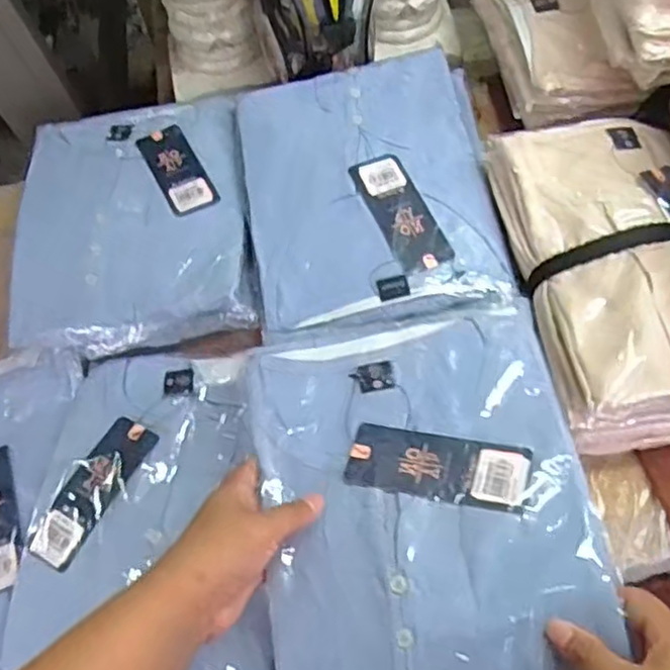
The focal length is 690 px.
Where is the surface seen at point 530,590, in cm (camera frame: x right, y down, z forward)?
(11.4, 15.0, 40.0)

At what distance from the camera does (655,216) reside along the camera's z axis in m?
0.516

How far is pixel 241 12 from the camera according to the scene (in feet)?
2.353

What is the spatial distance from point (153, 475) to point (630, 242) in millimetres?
403

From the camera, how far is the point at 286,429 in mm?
486

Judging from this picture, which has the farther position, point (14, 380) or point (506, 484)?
point (14, 380)

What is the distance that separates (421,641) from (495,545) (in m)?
0.071

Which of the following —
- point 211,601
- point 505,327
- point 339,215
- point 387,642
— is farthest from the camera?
point 339,215

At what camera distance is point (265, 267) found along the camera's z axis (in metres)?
0.593

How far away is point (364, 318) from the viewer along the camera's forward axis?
0.551 m

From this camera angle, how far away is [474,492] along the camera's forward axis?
1.437 feet

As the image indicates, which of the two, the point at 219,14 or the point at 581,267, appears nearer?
the point at 581,267

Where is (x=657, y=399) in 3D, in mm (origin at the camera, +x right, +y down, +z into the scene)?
(224, 45, 471)

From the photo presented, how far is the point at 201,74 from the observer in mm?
772

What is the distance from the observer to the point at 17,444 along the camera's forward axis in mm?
587

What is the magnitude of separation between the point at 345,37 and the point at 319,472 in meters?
0.410

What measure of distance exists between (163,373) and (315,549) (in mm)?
224

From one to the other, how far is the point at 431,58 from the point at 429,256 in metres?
0.222

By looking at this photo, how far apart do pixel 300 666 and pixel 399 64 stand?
531 mm

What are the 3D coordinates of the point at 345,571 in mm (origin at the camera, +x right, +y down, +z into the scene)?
(6, 146, 425)

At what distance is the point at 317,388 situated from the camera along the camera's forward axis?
0.505m

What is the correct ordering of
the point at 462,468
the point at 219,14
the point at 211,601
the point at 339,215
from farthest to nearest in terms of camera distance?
the point at 219,14
the point at 339,215
the point at 462,468
the point at 211,601

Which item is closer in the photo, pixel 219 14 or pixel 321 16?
pixel 321 16
